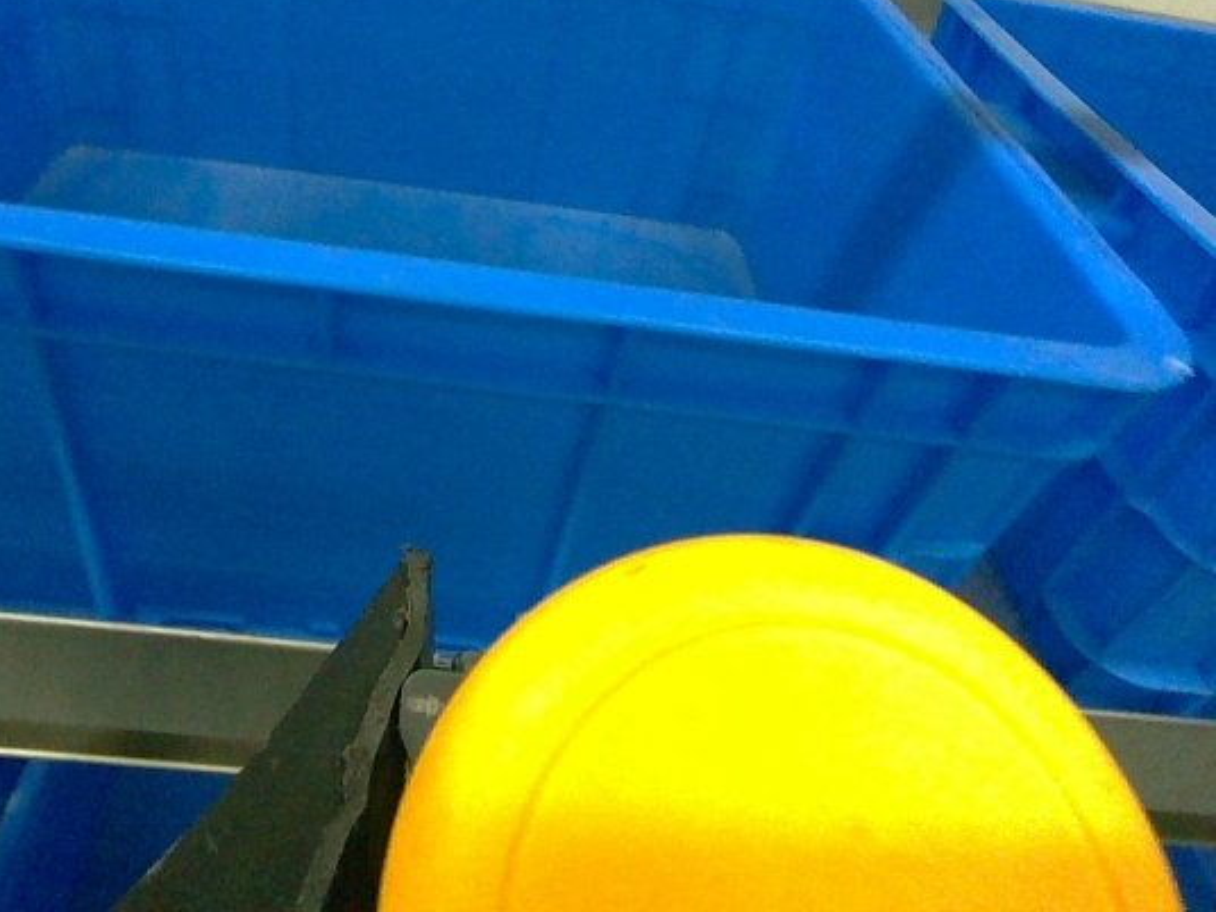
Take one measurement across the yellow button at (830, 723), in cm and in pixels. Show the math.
True size ≈ 5.1 cm
Opposite edges: (436, 723), (1087, 723)
Size in the image = 1087 − 436 = 651 px
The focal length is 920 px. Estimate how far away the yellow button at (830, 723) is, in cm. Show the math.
Depth = focal length × true size / size in the image = 920 × 5.1 / 651 = 7.2 cm
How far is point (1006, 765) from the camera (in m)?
0.07
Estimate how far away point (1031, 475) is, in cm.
24.6
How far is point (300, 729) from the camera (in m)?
0.07
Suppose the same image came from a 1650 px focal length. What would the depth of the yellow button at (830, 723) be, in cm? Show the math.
Depth = focal length × true size / size in the image = 1650 × 5.1 / 651 = 12.9 cm
